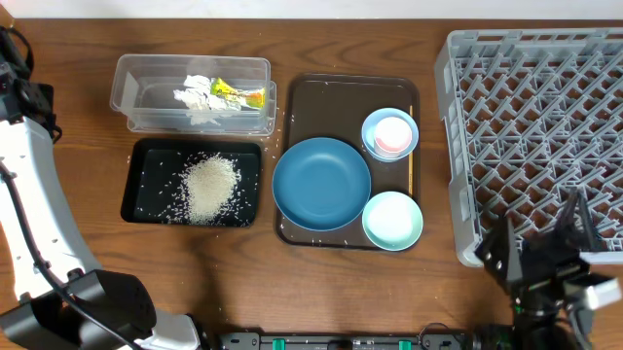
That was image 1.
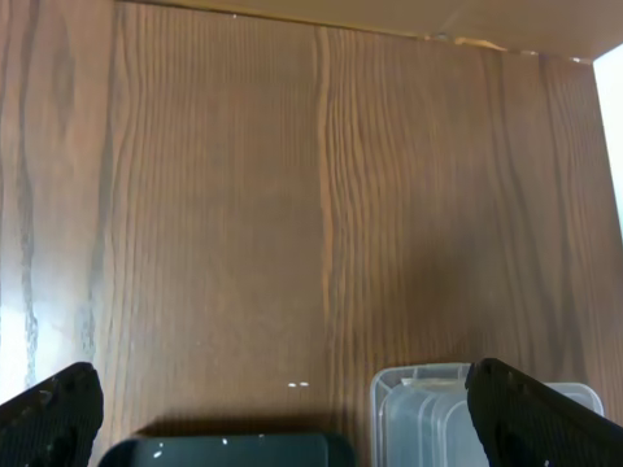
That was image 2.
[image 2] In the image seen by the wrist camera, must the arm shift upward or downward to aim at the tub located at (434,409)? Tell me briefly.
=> Down, as the camera sees it.
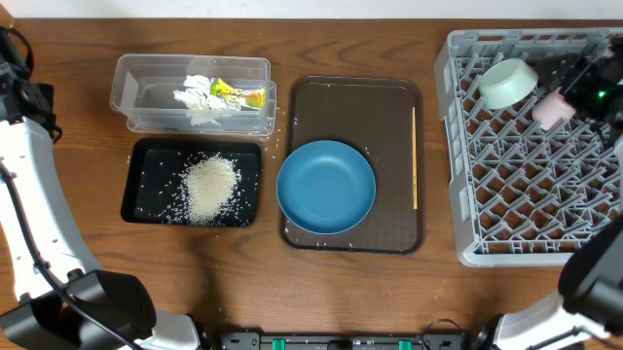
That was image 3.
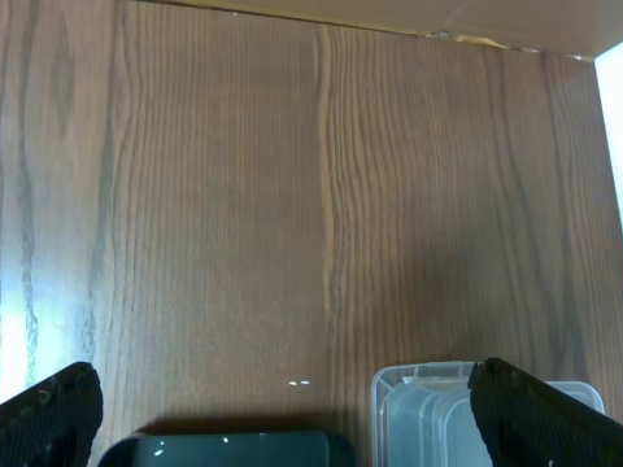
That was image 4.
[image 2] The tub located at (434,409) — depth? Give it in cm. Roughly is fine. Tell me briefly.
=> Around 28 centimetres.
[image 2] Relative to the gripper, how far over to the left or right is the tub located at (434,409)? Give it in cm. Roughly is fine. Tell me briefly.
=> That's 10 centimetres right.
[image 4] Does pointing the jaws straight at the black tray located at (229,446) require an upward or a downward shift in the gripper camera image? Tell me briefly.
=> Down, as the camera sees it.
